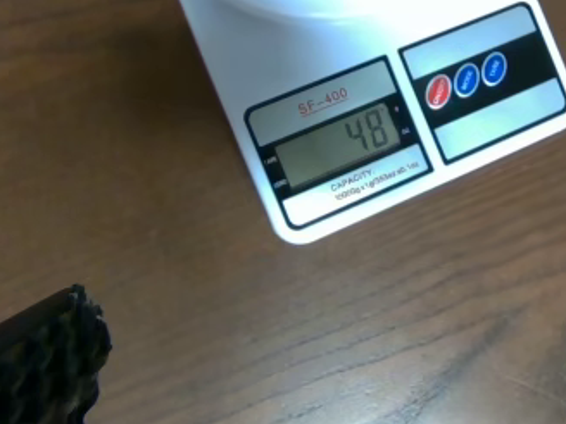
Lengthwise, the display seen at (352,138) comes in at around 5cm.
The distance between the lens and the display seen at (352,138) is 24cm.
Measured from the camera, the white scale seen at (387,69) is 25cm away.
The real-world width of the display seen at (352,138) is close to 2cm.
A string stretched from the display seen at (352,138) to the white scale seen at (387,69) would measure 3cm.
